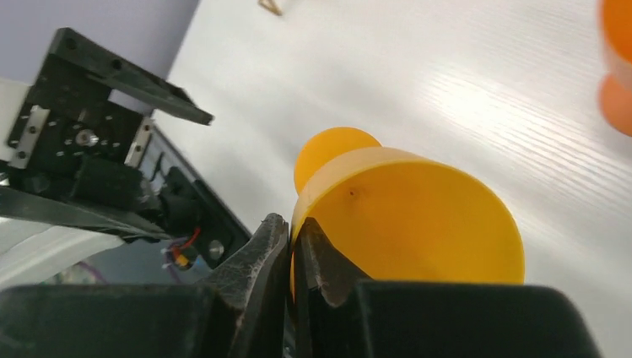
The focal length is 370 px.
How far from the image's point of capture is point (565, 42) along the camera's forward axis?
0.320m

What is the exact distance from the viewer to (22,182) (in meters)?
0.261

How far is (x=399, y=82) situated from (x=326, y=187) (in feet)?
0.999

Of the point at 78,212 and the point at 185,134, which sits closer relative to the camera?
the point at 78,212

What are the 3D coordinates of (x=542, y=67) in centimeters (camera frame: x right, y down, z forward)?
(20.0, -9.8, 32.9)

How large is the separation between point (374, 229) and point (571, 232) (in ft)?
0.726

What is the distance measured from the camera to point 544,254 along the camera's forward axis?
0.319m

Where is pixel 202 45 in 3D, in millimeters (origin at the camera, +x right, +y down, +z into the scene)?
(-198, -232, 620)

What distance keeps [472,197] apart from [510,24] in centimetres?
27.2

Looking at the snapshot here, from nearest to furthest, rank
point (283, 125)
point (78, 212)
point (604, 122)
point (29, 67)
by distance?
point (78, 212) → point (604, 122) → point (283, 125) → point (29, 67)

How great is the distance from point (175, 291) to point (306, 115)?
0.453 metres

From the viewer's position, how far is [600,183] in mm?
301

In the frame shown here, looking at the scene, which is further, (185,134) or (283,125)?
(185,134)

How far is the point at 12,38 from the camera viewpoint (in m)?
0.521

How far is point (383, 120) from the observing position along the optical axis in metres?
0.414

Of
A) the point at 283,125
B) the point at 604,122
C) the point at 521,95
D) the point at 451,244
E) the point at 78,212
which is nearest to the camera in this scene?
the point at 451,244

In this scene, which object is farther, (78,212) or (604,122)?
(604,122)

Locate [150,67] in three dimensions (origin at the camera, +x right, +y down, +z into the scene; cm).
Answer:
(-32.3, -21.8, 69.1)

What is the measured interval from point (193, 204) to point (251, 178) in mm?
113

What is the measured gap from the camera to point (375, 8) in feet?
1.409

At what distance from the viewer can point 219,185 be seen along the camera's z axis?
0.568m

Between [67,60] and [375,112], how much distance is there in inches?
11.78

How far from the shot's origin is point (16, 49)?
20.97 inches
